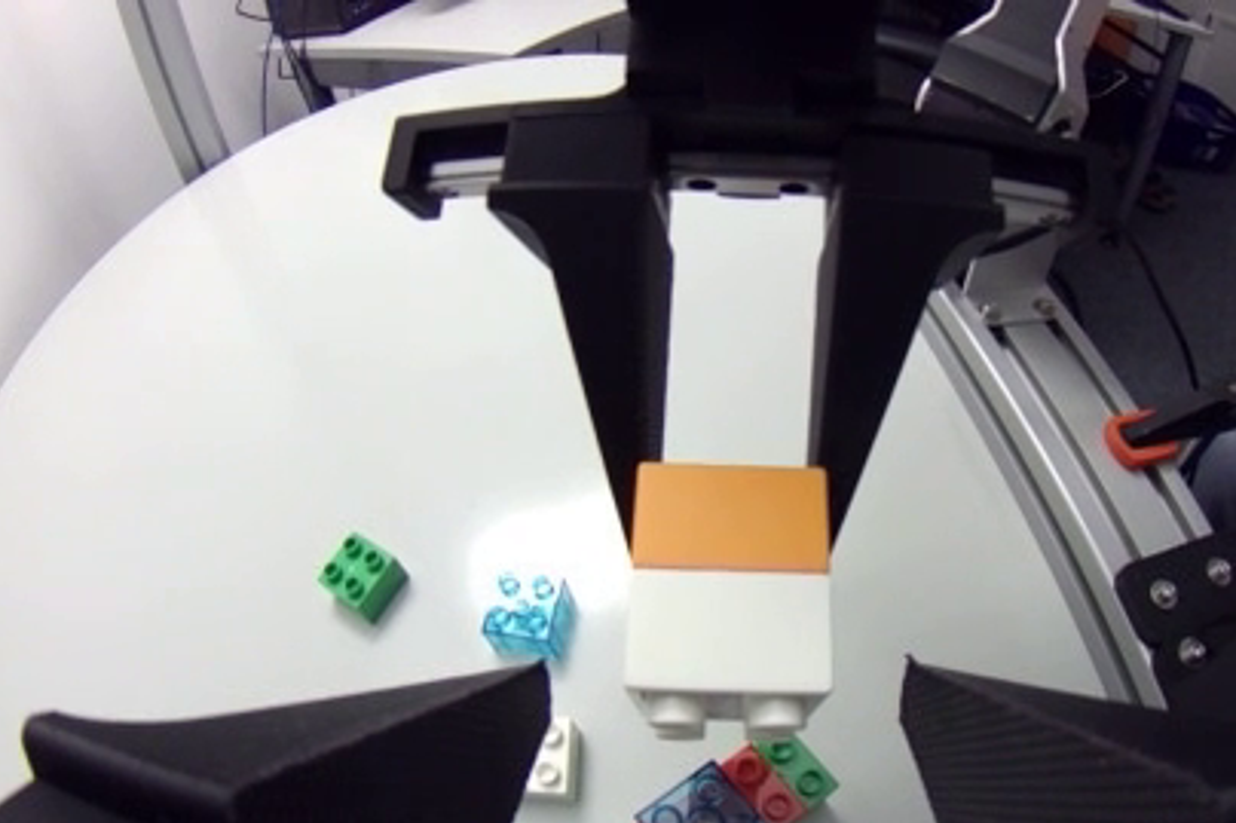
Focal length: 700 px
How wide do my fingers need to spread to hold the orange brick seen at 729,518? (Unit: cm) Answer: 1.7cm.
